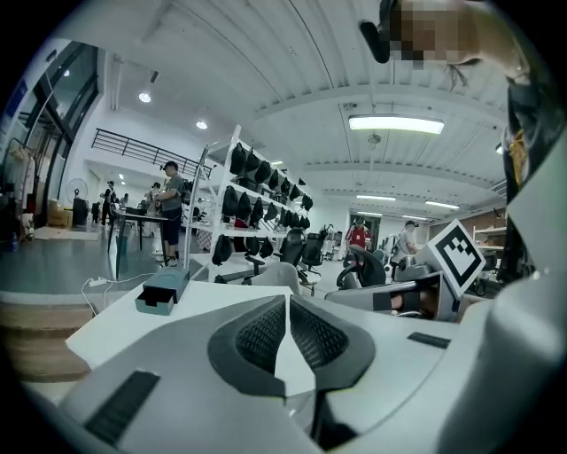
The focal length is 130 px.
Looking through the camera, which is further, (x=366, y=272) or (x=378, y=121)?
(x=378, y=121)

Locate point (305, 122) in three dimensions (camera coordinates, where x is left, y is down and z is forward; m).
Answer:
(-0.309, -1.744, 1.863)

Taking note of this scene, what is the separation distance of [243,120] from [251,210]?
1.589 meters

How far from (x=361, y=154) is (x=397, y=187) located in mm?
2031

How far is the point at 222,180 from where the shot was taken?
1013 mm

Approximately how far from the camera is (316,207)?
4.796 m

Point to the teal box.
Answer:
(161,292)

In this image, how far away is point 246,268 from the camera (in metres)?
1.368

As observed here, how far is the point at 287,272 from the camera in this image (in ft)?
4.055

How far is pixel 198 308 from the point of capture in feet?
1.411

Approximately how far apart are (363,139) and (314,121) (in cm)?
94.2

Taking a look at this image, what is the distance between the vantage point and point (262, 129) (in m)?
2.125

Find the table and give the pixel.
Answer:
(116, 324)

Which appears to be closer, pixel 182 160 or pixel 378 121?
pixel 378 121

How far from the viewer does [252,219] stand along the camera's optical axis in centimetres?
135.0

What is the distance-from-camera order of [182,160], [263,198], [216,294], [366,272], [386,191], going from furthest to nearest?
[182,160], [386,191], [263,198], [216,294], [366,272]

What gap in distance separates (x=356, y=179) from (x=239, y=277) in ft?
12.706

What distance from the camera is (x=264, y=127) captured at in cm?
207.0

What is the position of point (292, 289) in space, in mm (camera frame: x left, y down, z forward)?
(-57, 540, 1125)
